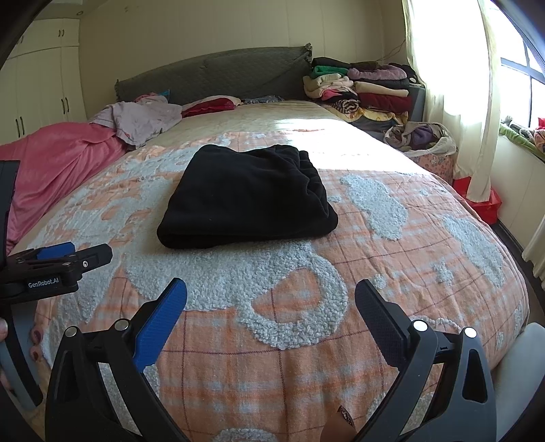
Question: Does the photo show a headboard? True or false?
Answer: true

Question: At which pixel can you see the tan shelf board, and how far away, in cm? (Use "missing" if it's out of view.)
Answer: missing

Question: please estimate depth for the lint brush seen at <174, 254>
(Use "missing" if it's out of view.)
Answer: missing

